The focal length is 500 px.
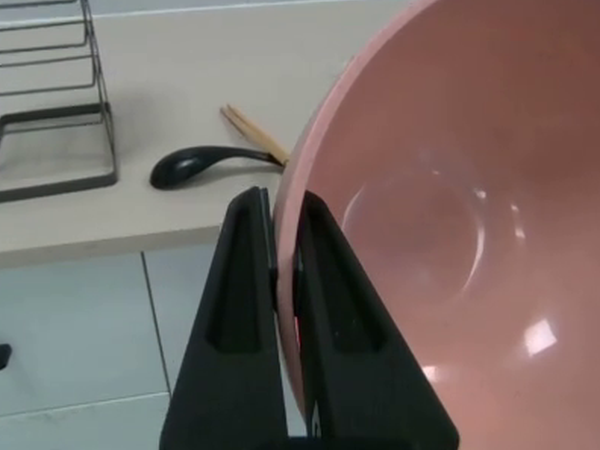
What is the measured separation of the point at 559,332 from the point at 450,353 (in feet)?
0.11

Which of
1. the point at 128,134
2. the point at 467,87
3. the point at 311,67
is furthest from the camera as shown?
the point at 311,67

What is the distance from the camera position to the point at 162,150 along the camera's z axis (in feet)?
1.53

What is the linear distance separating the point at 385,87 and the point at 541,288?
87 mm

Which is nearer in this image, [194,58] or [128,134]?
[128,134]

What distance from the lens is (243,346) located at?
0.252ft

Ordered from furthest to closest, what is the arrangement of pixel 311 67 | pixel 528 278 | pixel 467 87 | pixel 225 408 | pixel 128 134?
pixel 311 67 > pixel 128 134 > pixel 528 278 > pixel 467 87 > pixel 225 408

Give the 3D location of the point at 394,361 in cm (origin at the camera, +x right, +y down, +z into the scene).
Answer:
(1.4, 2.0, 7.4)

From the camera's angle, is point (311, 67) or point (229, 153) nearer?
point (229, 153)

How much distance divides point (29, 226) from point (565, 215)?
363 millimetres

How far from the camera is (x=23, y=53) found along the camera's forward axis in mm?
673

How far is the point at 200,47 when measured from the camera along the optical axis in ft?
2.30

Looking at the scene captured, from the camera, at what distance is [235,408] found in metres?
0.07

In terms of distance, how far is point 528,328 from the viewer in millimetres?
167

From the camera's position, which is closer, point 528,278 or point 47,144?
point 528,278

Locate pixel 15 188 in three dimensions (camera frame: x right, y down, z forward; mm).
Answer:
(-240, -31, 393)

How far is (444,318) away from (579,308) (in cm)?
4.1

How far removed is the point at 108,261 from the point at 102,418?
238mm

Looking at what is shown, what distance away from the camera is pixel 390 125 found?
0.486 feet

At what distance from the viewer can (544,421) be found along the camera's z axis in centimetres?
15.1

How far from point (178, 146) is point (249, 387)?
16.99 inches

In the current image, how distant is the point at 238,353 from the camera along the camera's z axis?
0.07m

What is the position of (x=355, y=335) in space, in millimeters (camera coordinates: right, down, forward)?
(9, 18, 81)
